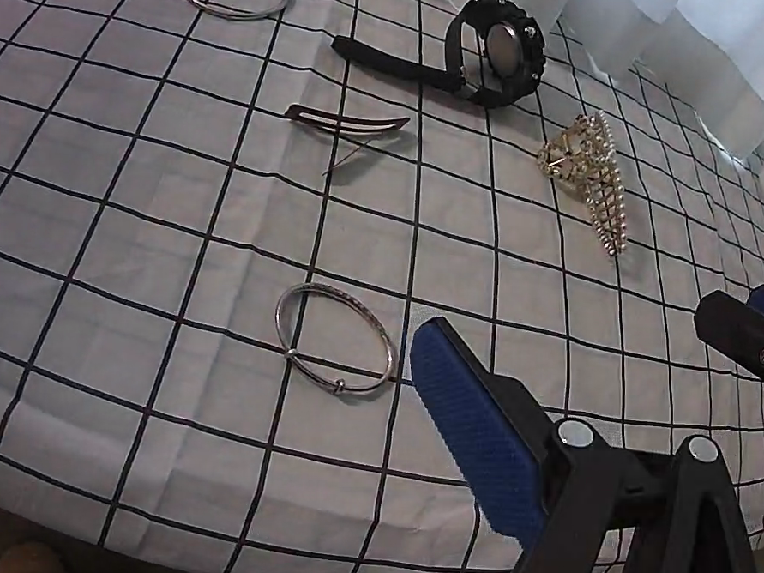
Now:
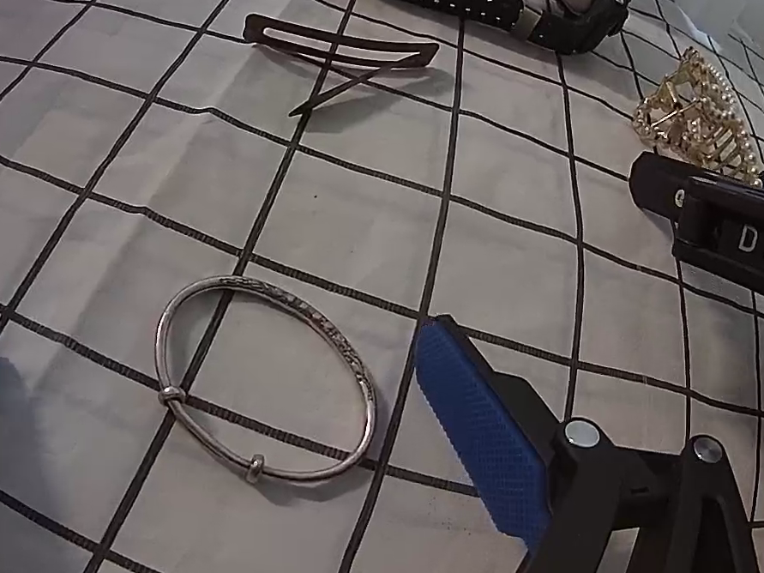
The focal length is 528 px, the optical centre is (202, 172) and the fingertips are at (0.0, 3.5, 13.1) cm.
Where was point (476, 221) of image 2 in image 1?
[435, 240]
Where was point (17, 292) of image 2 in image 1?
[182, 305]
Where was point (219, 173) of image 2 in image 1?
[288, 218]
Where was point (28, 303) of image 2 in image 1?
[191, 312]
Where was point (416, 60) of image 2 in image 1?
[394, 128]
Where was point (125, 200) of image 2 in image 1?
[236, 240]
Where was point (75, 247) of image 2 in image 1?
[212, 273]
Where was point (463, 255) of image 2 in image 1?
[429, 261]
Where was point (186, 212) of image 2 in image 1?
[274, 245]
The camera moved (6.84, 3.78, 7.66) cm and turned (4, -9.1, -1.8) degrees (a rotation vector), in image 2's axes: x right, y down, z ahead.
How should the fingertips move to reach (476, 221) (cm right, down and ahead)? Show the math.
Match in image 1: (435, 240)
Lens distortion: large, but it mostly cancels out here
Corrected for the turn = (435, 240) rotated by (-4, 9.1, 1.8) degrees = (544, 295)
Disparity in y = 295 − 221 = 74 px
Pixels from centre = 295 − 172 = 123 px
Depth = (focal length × move down − pixels from centre × move ahead) / disparity = (528 × 3.78 − 123 × 7.66) / 74 = (1995.84 − 942.18) / 74 = 1053.66 / 74 = 14.2 cm
Right of the camera ≈ 8.1 cm
Down from the camera ≈ 1.5 cm
Offset = (right, down, depth) − fingertips = (8.1, 1.5, 14.2) − (0.0, 3.5, 13.1) = (8.1, -2.0, 1.1) cm
Between the fingers? no
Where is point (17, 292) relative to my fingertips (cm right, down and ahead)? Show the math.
Match in image 1: (182, 305)
Lens distortion: small
Corrected for the turn = (182, 305) rotated by (-4, 9.1, 1.8) degrees = (262, 347)
Disparity in x = 262 − 17 = 245 px
Pixels from centre = 262 − 202 = 60 px
Depth = (focal length × move right − pixels from centre × move ahead) / disparity = (528 × 6.84 − 60 × 7.66) / 245 = (3611.52 − 459.6) / 245 = 3151.92 / 245 = 12.9 cm
Right of the camera ≈ -4.8 cm
Down from the camera ≈ 3.1 cm
Offset = (right, down, depth) − fingertips = (-4.8, 3.1, 12.9) − (0.0, 3.5, 13.1) = (-4.8, -0.4, -0.2) cm
Between the fingers? maybe
